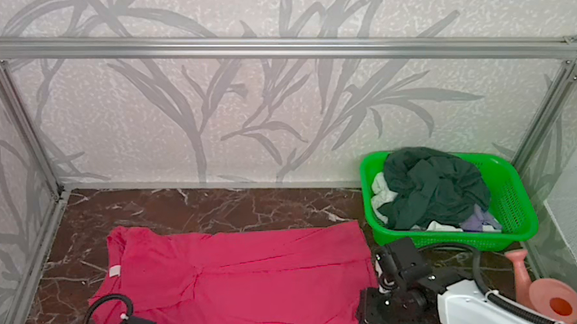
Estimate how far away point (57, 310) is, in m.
1.011
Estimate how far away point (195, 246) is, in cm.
110.1
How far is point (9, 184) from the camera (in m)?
1.084
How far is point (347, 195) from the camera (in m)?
1.229
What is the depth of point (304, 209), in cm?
119.7
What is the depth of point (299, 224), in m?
1.161
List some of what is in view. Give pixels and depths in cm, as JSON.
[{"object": "dark green t-shirt", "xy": [431, 184], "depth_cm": 106.5}, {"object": "white garment in basket", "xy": [382, 194], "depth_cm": 118.6}]
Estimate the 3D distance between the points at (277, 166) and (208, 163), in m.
0.180
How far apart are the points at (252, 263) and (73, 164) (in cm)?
54.7
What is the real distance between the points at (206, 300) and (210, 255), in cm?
13.6
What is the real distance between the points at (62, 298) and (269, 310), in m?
0.448
